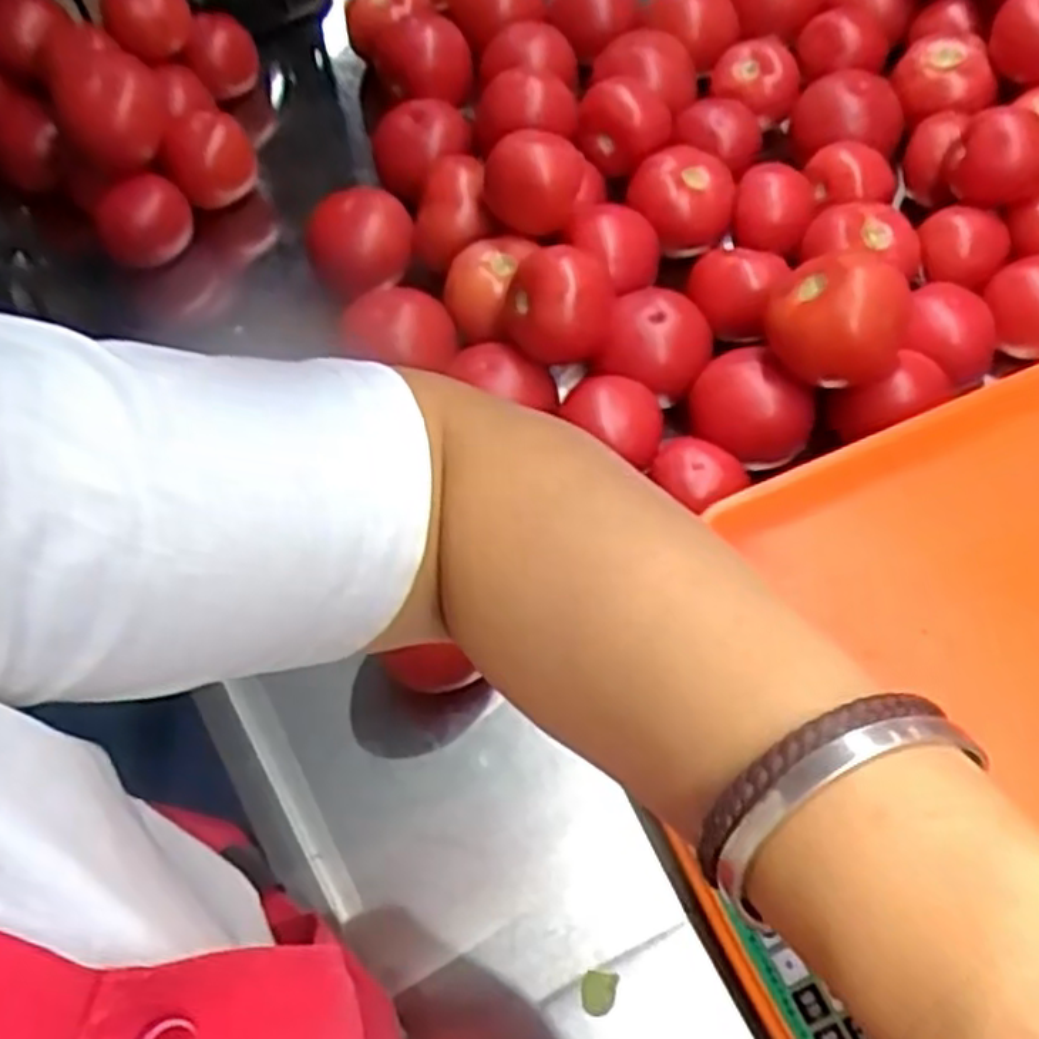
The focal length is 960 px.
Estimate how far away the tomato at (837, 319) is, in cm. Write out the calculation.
Endpoints: (764, 319), (908, 319)
Physical span ≈ 7.7 cm
Span in the image = 908 - 764 = 144 px
Distance from the camera = focal length * physical span / span in the image = 960 * 7.7 / 144 = 51.3 cm
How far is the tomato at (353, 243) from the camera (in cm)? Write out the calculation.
Endpoints: (355, 186), (355, 298)
Physical span ≈ 7.5 cm
Span in the image = 298 - 186 = 112 px
Distance from the camera = focal length * physical span / span in the image = 960 * 7.5 / 112 = 64.3 cm
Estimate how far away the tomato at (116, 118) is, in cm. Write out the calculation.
Endpoints: (110, 49), (111, 172)
Physical span ≈ 8.4 cm
Span in the image = sqrt((111 - 110)^2 + (172 - 49)^2) = 123 px
Distance from the camera = focal length * physical span / span in the image = 960 * 8.4 / 123 = 65.6 cm
